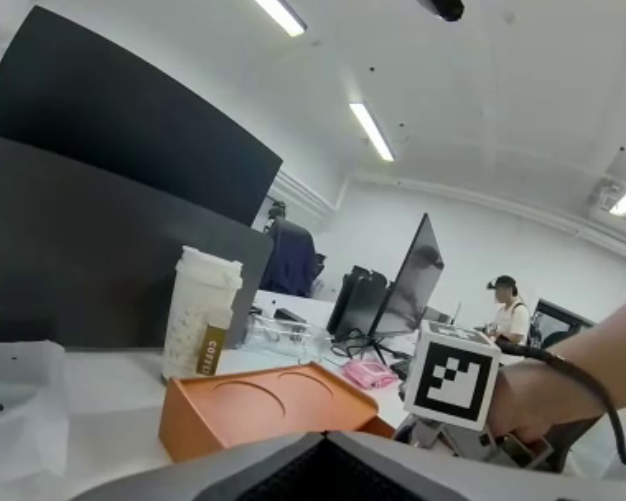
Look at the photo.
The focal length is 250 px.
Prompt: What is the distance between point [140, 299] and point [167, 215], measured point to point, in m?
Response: About 0.134 m

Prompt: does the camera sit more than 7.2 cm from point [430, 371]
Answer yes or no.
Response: Yes

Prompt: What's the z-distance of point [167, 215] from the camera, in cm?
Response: About 34.5 cm

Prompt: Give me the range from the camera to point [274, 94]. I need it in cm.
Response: About 361.9 cm

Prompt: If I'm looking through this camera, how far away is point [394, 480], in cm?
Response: About 4.9 cm

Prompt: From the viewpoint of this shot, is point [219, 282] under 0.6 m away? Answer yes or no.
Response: Yes

